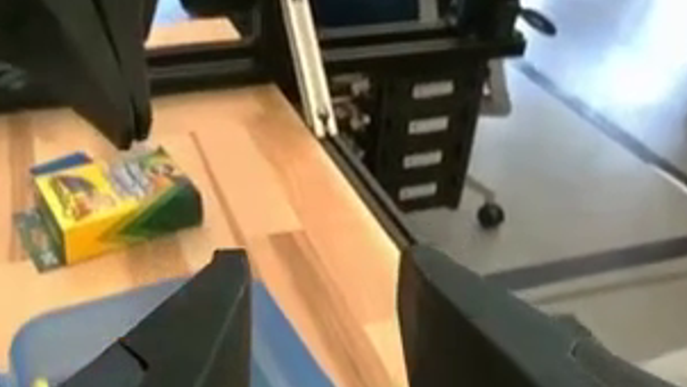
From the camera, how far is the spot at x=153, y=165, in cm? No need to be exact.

I'd estimate 52 centimetres.

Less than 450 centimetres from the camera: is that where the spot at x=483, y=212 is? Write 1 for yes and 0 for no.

1

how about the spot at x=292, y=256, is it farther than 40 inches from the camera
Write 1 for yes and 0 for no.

0

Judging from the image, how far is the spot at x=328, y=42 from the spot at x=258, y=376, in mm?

The distance is about 444 millimetres.

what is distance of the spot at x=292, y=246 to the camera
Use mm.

Looks like 508 millimetres.

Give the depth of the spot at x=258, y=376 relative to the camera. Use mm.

About 404 millimetres.

